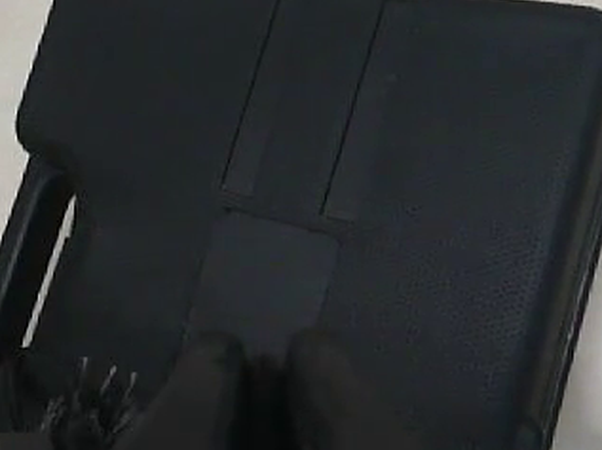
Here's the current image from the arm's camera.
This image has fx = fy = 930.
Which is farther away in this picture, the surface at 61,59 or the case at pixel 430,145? the surface at 61,59
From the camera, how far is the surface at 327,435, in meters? 0.090m
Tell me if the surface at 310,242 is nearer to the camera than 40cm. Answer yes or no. yes
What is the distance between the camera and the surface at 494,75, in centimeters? 27.5cm
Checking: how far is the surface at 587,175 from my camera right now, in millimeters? 262mm
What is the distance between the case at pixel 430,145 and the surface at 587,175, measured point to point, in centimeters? 4.5cm
